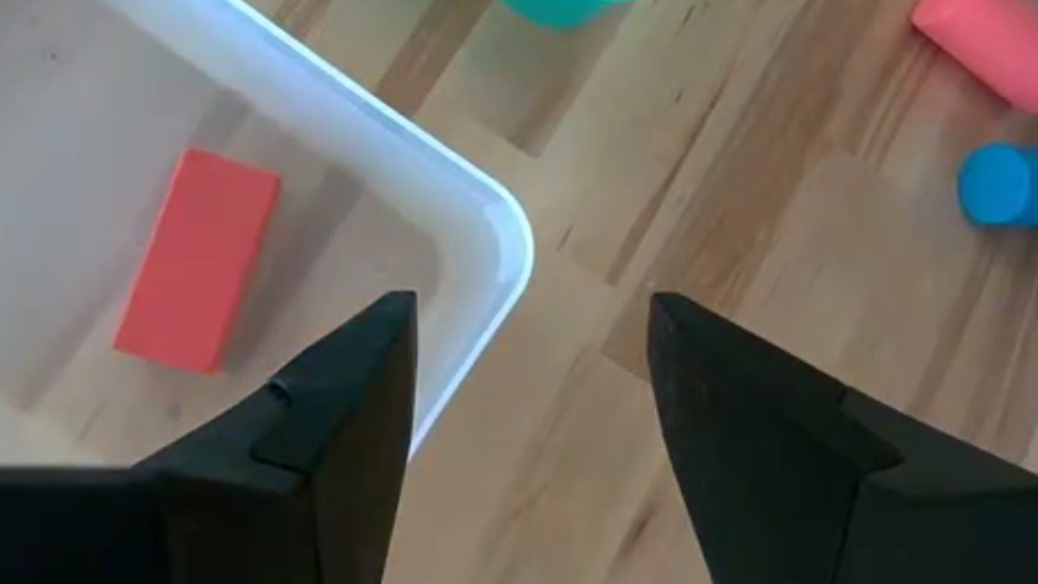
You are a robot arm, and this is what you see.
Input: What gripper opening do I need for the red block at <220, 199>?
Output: The red block at <220, 199> is roughly 2.8 centimetres across.
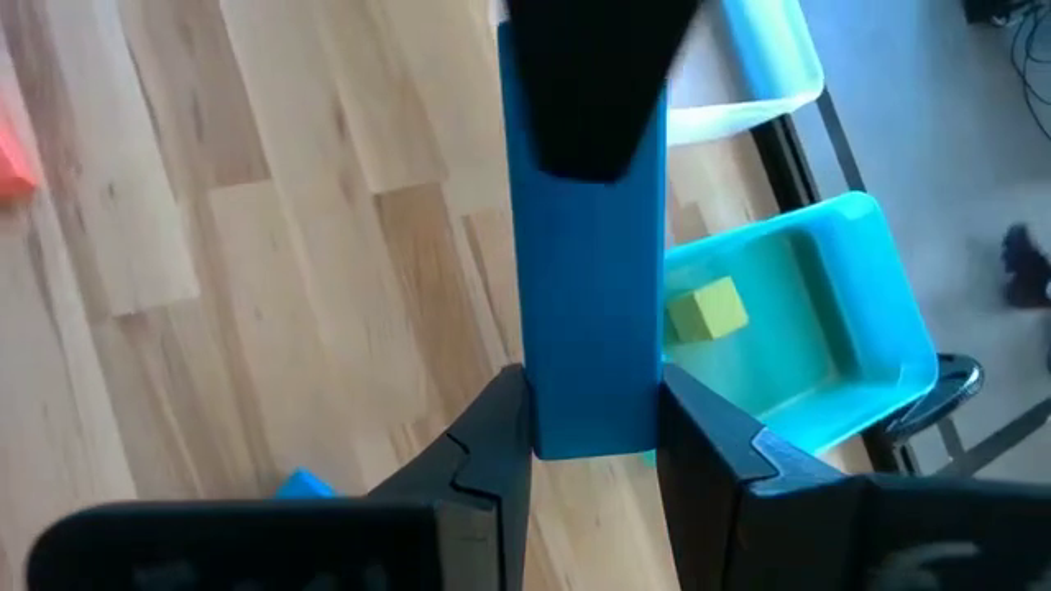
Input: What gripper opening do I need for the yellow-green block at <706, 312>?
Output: The yellow-green block at <706, 312> is roughly 3.0 centimetres across.
